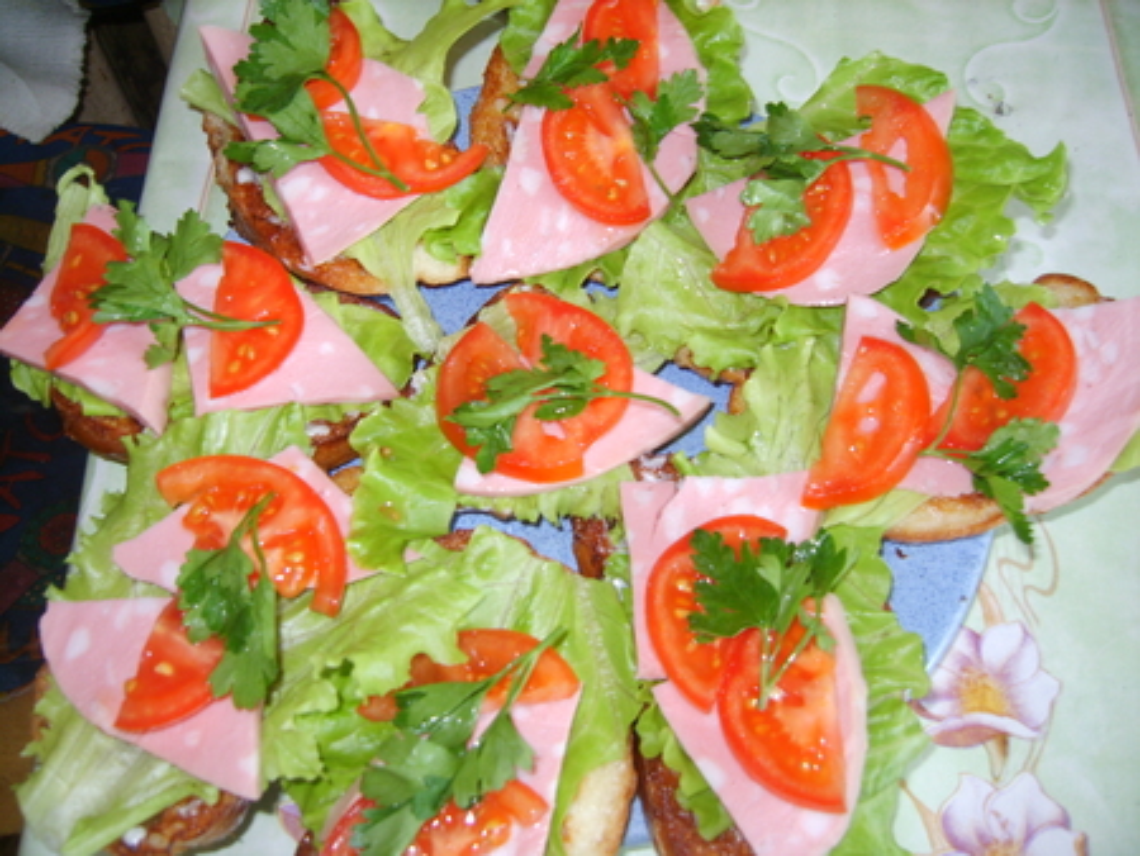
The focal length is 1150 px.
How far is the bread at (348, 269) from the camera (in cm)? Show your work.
Opposite edges: (201, 126), (464, 276)
Actual size ~ 11.1 cm
Apparent size = sqrt((464 - 201)**2 + (276 - 126)**2) = 303 px
Distance = focal length * actual size / apparent size = 1150 * 11.1 / 303 = 42.1 cm
